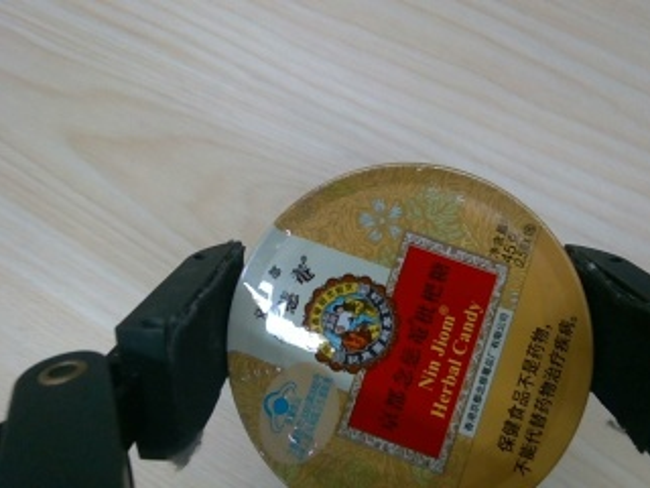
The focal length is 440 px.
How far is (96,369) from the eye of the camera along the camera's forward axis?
63mm

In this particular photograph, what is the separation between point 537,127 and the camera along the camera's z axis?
0.165 m

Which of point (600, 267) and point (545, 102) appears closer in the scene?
point (600, 267)

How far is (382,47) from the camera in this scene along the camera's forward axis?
7.02 inches

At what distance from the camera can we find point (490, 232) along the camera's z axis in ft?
0.238

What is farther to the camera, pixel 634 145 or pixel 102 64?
pixel 102 64

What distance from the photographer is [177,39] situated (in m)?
0.187

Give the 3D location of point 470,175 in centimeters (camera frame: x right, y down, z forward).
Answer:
(2.5, -1.2, 7.4)

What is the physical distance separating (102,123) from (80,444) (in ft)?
0.521

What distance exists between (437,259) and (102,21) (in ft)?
0.619

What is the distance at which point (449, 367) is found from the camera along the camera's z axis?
71mm

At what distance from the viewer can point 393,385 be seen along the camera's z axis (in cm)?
7.2

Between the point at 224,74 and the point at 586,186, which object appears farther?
the point at 224,74

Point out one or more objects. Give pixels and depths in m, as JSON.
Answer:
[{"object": "wooden table", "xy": [238, 112], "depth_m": 0.177}, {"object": "round gold candy tin", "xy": [409, 330], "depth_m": 0.072}]

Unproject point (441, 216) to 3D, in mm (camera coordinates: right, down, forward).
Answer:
(20, -5, 74)

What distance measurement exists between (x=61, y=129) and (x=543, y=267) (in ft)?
0.603

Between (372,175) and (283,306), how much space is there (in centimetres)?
2.7

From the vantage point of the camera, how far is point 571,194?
15.8cm
